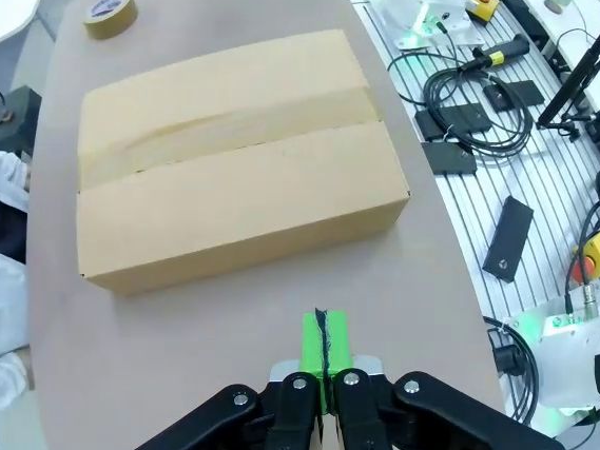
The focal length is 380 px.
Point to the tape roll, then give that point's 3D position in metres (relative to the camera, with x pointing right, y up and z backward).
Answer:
(109, 14), at (-0.351, 0.390, -0.566)

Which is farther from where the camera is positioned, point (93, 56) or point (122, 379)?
point (93, 56)

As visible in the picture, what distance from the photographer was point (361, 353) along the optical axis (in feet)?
1.373

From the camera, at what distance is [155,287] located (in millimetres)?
437

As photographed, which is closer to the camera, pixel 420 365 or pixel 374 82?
pixel 420 365

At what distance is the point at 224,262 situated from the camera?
1.357 ft

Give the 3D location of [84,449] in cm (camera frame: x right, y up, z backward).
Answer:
(-27.5, -28.8, -37.3)

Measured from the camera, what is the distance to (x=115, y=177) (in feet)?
1.267

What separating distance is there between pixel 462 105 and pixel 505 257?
1.031ft

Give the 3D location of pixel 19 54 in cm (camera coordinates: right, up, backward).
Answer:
(-185.0, 113.4, -184.6)

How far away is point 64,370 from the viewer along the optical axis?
16.04 inches

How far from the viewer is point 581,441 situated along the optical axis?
0.485m

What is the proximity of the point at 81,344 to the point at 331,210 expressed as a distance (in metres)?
0.359

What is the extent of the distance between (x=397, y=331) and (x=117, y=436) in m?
0.368

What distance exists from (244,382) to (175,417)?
0.096m

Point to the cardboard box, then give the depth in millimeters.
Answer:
(232,165), 388 millimeters

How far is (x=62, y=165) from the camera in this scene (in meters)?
0.510

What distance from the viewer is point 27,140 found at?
1.217 meters

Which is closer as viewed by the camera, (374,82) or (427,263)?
(427,263)
